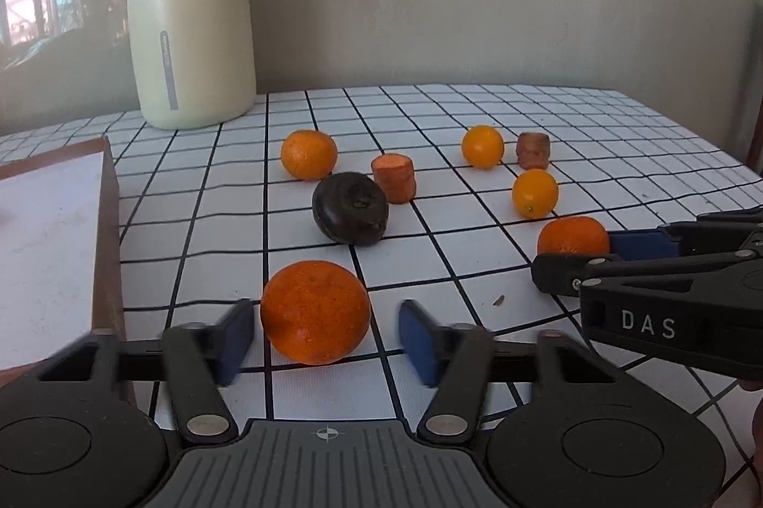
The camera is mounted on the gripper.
In terms of distance to the camera, between the dark round fruit located at 351,207 and the cream thermos jug located at 190,20 the larger belongs to the cream thermos jug.
The dark round fruit located at 351,207 has a width of four centimetres.
